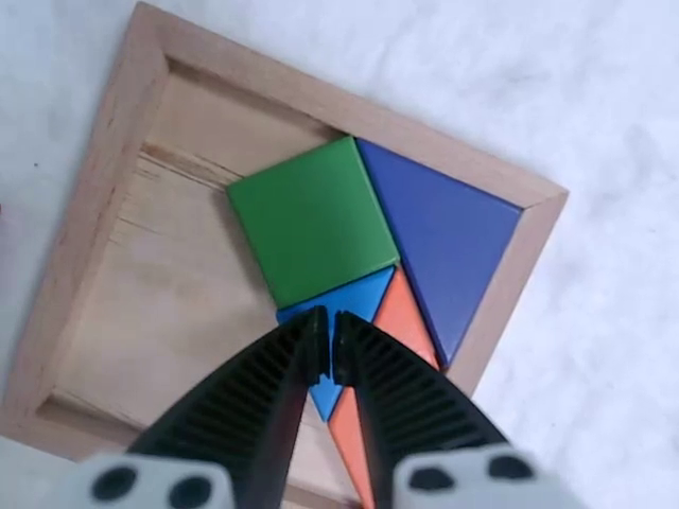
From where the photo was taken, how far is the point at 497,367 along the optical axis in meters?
0.139

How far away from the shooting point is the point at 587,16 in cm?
12.6

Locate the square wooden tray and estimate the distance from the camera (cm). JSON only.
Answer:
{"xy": [97, 212], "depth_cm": 12.5}

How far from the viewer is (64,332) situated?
5.13 inches

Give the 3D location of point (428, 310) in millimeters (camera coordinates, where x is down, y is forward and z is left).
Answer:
(15, 127, -21)

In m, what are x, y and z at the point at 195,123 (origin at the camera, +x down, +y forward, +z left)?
(-0.034, 0.125, 0.040)

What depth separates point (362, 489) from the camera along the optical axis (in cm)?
13.6

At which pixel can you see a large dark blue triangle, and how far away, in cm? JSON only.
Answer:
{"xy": [446, 239], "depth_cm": 12.5}

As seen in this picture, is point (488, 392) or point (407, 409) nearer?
point (407, 409)

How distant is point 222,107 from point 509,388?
0.112 m

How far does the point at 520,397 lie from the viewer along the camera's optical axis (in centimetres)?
14.0

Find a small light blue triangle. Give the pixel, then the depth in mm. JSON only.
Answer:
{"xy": [360, 298], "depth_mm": 125}

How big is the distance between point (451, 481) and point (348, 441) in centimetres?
6.6

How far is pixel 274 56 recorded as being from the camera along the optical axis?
0.125 m

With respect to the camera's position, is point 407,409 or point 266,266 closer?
point 407,409

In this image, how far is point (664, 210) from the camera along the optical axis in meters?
0.133

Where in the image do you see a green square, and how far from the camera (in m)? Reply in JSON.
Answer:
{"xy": [313, 223], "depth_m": 0.123}

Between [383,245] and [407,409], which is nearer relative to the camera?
[407,409]

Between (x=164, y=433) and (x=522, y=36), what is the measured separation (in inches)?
4.92

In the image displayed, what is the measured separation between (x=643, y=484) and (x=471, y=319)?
0.079 meters

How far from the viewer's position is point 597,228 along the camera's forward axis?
0.133 m
